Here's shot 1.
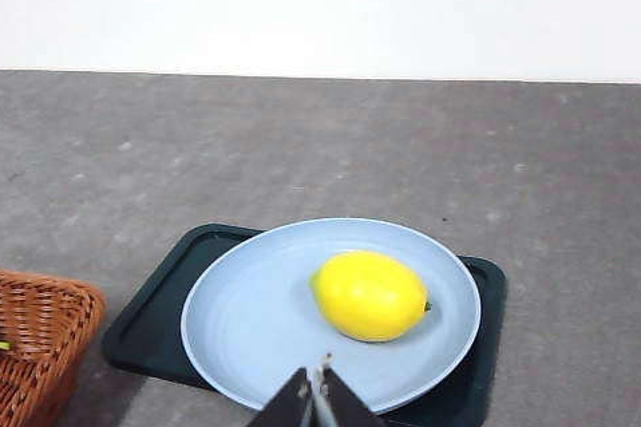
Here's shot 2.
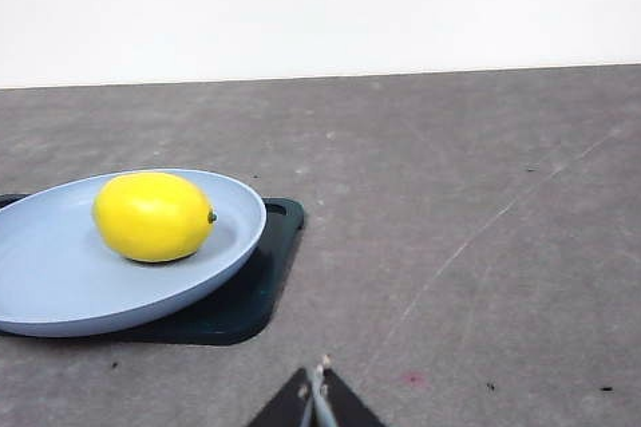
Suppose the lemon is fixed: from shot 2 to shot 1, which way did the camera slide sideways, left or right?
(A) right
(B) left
(B)
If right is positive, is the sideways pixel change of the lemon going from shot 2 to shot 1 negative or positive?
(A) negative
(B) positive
(B)
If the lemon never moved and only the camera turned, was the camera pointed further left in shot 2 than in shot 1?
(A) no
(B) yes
(A)
